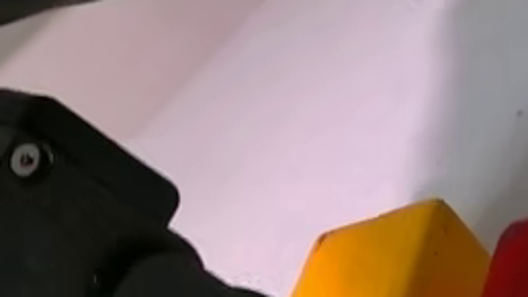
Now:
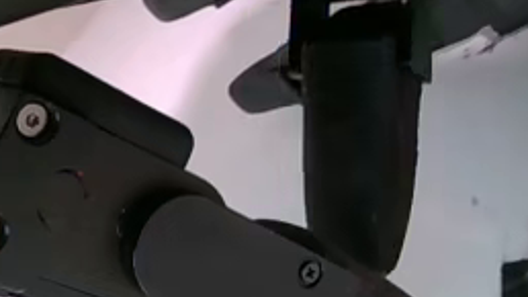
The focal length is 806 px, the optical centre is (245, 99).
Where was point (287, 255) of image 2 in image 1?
moved
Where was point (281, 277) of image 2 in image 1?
moved
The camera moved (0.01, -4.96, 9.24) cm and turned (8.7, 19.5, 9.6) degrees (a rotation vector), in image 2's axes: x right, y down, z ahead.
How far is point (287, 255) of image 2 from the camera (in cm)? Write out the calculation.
In image 1: it moved, so can't triangulate
Depth ≈ 11.7 cm
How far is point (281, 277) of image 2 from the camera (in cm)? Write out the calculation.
In image 1: it moved, so can't triangulate
Depth ≈ 11.7 cm
